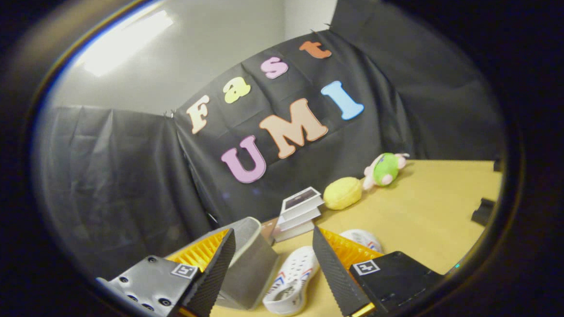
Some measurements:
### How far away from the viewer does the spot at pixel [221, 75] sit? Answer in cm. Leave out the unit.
127.7

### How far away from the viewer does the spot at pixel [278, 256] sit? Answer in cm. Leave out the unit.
42.7

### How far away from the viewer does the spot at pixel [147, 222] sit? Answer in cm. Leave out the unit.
63.3

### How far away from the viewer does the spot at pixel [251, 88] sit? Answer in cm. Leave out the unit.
118.3

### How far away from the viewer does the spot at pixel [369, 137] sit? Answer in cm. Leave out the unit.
90.9

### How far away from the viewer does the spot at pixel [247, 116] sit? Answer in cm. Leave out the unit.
119.7

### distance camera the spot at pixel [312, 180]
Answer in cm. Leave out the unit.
106.1

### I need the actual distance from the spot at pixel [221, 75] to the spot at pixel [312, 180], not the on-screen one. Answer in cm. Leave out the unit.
139.2

